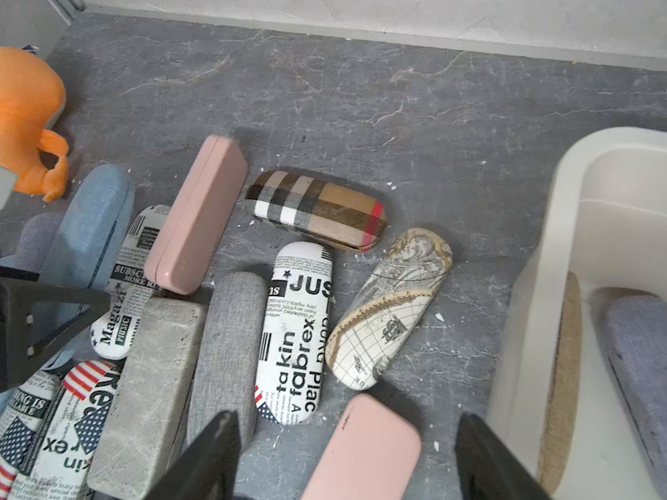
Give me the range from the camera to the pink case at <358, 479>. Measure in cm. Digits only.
28.4
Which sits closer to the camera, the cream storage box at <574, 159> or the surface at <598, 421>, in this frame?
cream storage box at <574, 159>
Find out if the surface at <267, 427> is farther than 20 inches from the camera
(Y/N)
N
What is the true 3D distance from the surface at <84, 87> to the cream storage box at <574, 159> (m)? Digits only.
0.675
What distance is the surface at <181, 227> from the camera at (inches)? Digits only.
13.8
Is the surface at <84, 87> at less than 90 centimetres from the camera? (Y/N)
Y
